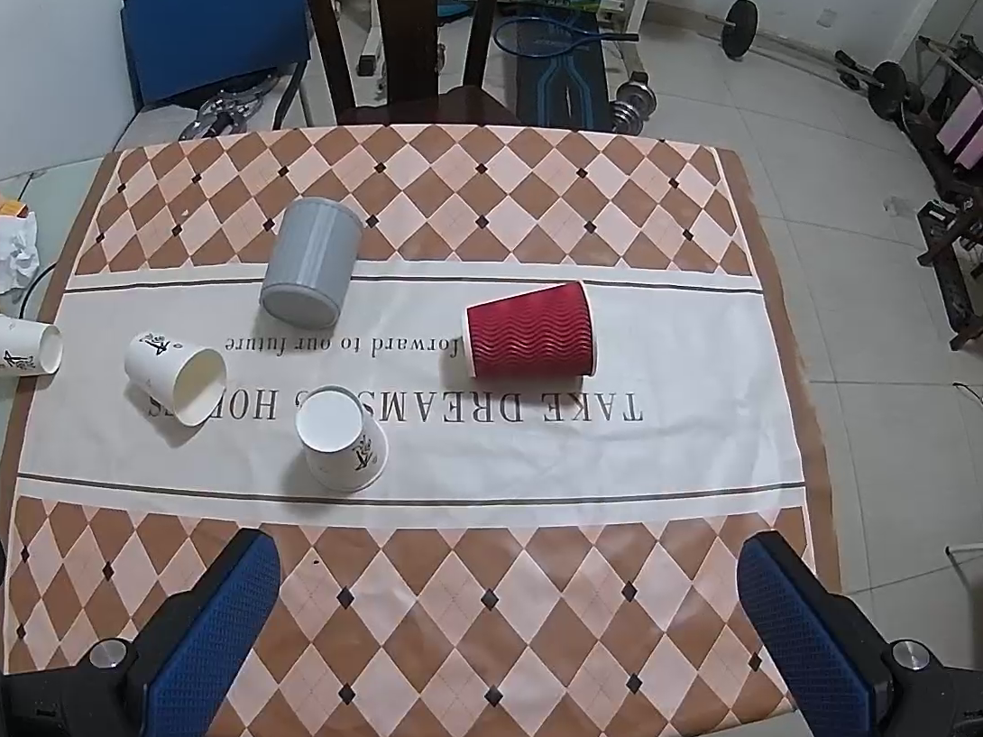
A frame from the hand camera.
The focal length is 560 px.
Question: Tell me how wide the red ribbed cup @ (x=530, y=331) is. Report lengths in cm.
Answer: 7.5 cm

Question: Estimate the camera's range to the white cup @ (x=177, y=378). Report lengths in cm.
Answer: 41.2 cm

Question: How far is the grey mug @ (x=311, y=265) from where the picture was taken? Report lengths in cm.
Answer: 46.1 cm

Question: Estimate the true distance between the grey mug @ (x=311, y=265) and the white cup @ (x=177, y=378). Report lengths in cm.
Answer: 15.4 cm

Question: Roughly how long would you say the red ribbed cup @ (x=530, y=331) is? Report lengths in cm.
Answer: 10.8 cm

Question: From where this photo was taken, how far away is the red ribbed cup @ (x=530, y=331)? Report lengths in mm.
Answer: 462 mm

